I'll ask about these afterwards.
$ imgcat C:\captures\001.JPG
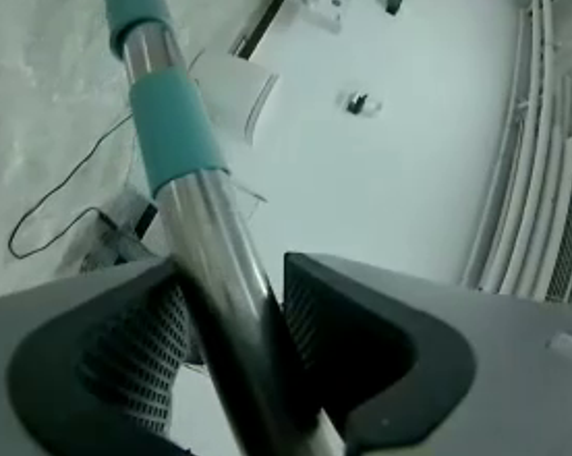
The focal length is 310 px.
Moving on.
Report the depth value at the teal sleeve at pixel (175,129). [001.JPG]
0.10 m
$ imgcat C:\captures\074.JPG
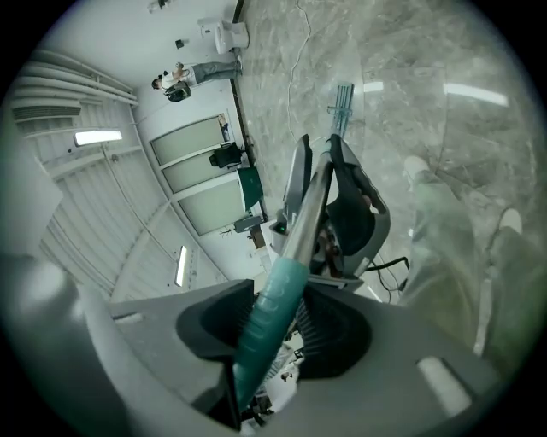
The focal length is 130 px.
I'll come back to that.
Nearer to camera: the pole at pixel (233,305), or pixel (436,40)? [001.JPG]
The pole at pixel (233,305)
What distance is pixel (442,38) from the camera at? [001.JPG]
2.51 m
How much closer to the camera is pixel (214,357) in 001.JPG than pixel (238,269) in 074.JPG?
5.37 m
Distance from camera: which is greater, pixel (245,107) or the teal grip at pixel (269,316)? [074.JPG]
Pixel (245,107)
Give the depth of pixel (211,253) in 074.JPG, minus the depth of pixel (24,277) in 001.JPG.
3.65 m
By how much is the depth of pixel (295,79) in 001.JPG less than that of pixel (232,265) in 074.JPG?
2.91 m
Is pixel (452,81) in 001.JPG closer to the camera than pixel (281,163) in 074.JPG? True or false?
False
